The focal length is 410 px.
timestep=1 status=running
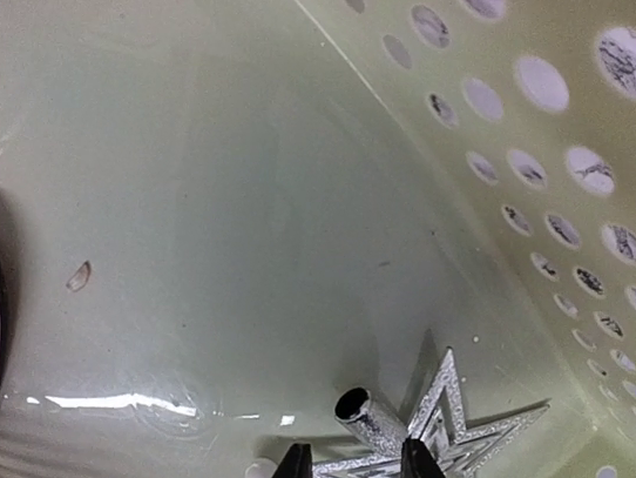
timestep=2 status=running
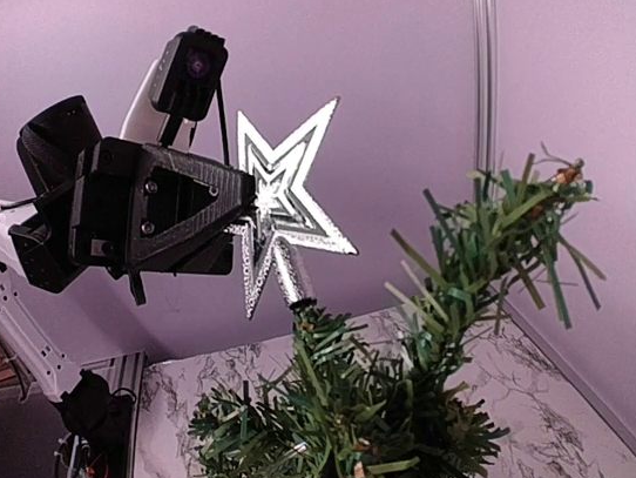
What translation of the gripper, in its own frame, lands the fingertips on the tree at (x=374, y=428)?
right: 0.4 cm, up: 1.6 cm, back: 0.2 cm

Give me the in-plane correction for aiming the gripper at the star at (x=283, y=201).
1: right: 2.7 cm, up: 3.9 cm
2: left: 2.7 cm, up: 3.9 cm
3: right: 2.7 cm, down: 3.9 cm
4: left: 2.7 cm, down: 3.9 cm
2

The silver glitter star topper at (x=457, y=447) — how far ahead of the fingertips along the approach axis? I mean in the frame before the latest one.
2.0 cm

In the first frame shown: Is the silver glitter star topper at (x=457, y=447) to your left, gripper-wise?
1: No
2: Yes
1

